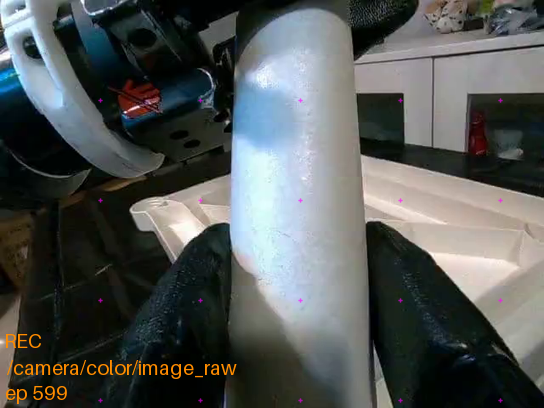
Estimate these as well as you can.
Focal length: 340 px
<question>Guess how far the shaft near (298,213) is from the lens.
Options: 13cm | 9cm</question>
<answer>9cm</answer>
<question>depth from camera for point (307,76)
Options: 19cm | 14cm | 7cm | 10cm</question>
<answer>10cm</answer>
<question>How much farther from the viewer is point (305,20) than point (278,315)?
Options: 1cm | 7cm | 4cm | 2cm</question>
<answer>2cm</answer>
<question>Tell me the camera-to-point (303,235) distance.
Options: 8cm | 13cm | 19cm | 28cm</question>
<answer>8cm</answer>
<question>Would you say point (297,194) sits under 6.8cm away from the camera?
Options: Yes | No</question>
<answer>No</answer>
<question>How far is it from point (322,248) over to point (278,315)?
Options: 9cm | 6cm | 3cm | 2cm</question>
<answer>2cm</answer>
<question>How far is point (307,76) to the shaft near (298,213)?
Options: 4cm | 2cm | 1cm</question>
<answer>4cm</answer>
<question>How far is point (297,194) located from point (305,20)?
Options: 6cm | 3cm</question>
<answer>6cm</answer>
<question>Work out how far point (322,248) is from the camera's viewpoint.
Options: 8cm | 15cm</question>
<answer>8cm</answer>
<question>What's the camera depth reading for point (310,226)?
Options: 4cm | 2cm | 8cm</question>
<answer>8cm</answer>
